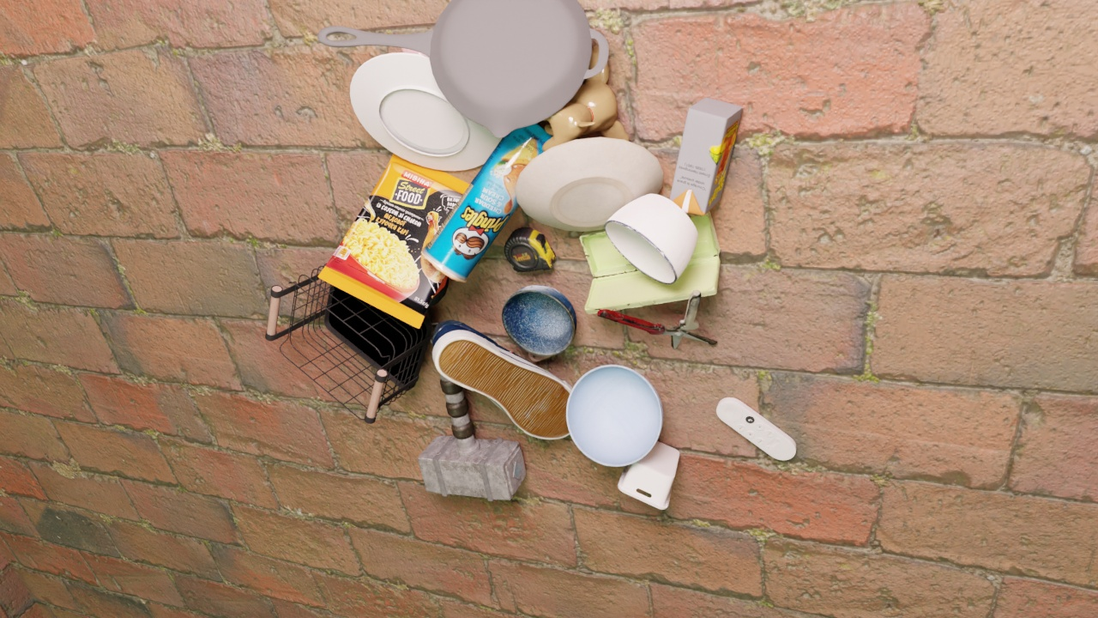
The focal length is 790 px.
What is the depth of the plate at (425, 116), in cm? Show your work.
Edges: (372, 58), (470, 169)
True size ≈ 19.7 cm
Size in the image = √((470 − 372)² + (169 − 58)²) = 148 px
Distance from the camera = focal length × true size / size in the image = 790 × 19.7 / 148 = 105.2 cm
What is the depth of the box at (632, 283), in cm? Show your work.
Edges: (590, 272), (719, 251)
True size ≈ 17.7 cm
Size in the image = √((719 − 590)² + (272 − 251)²) = 131 px
Distance from the camera = focal length × true size / size in the image = 790 × 17.7 / 131 = 106.7 cm
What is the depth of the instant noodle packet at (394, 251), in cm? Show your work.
Edges: (439, 171), (371, 305)
True size ≈ 21.3 cm
Size in the image = √((439 − 371)² + (305 − 171)²) = 150 px
Distance from the camera = focal length × true size / size in the image = 790 × 21.3 / 150 = 112.2 cm
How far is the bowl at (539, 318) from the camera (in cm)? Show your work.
Edges: (538, 285), (538, 360)
True size ≈ 11.2 cm
Size in the image = 360 − 285 = 75 px
Distance from the camera = focal length × true size / size in the image = 790 × 11.2 / 75 = 118.0 cm
